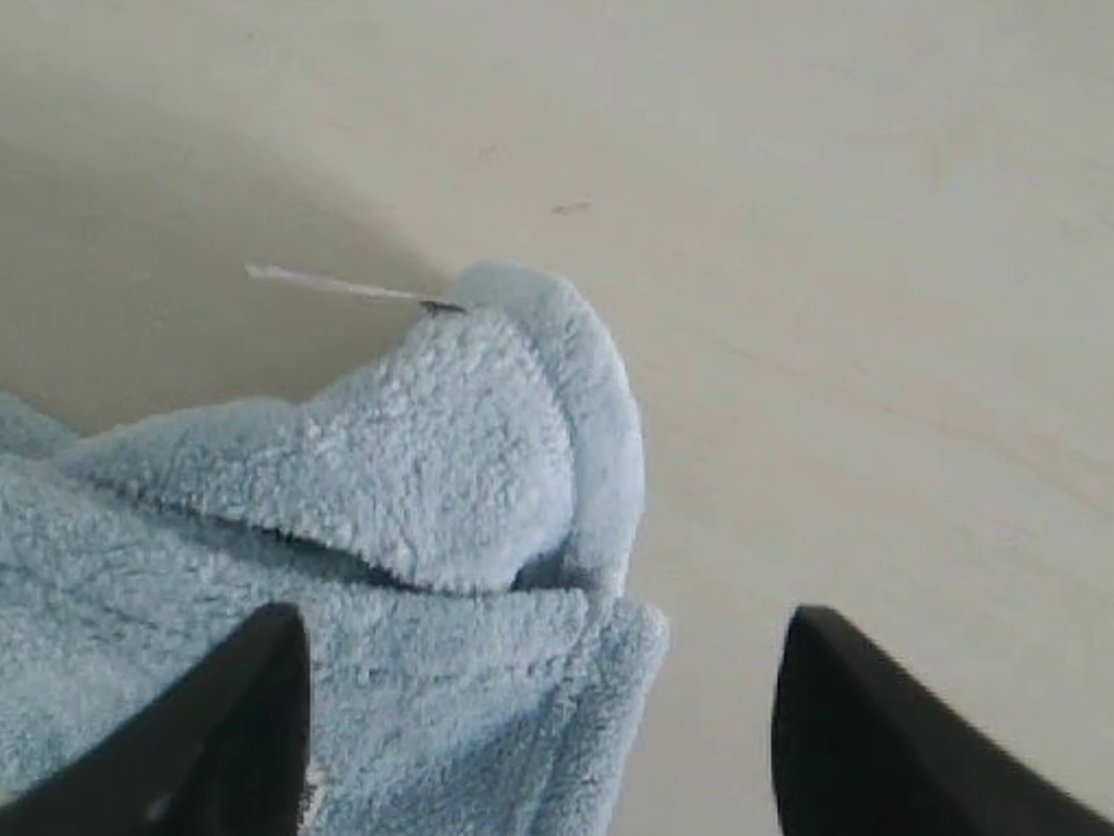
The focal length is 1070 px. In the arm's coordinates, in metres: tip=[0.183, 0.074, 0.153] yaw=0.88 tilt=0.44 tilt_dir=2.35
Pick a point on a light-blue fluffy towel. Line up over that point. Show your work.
Light-blue fluffy towel: at (385, 572)
Spot straight below the gripper: (518, 582)
Offset right in the picture ~ -0.029 m
Offset up in the picture ~ 0.002 m
Picture right, in the arm's axes = (cos(yaw), sin(yaw)) = (cos(0.88), sin(0.88)) = (0.637, 0.771)
Picture up, in the arm's axes = (-sin(yaw), cos(yaw)) = (-0.771, 0.637)
Move = offset right * picture right + offset up * picture up = -0.029 * (0.637, 0.771) + 0.002 * (-0.771, 0.637) = (-0.020, -0.021) m
Goal = tip + move = (0.183, 0.074) + (-0.020, -0.021) = (0.163, 0.053) m
Distance to move = sqrt((-0.020)**2 + (-0.021)**2) = 0.029 m
Lined up before moving (within 0.02 m)? 0.029 >= 0.02, so no
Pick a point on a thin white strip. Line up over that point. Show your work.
Thin white strip: at (330, 284)
Spot straight below the gripper: (518, 582)
Offset right in the picture ~ -0.047 m
Offset up in the picture ~ 0.071 m
Picture right, in the arm's axes = (cos(yaw), sin(yaw)) = (cos(0.88), sin(0.88)) = (0.637, 0.771)
Picture up, in the arm's axes = (-sin(yaw), cos(yaw)) = (-0.771, 0.637)
Move = offset right * picture right + offset up * picture up = -0.047 * (0.637, 0.771) + 0.071 * (-0.771, 0.637) = (-0.085, 0.009) m
Goal = tip + move = (0.183, 0.074) + (-0.085, 0.009) = (0.098, 0.083) m
Distance to move = sqrt((-0.085)**2 + 0.009**2) = 0.085 m
Lined up before moving (within 0.02 m)? 0.085 >= 0.02, so no
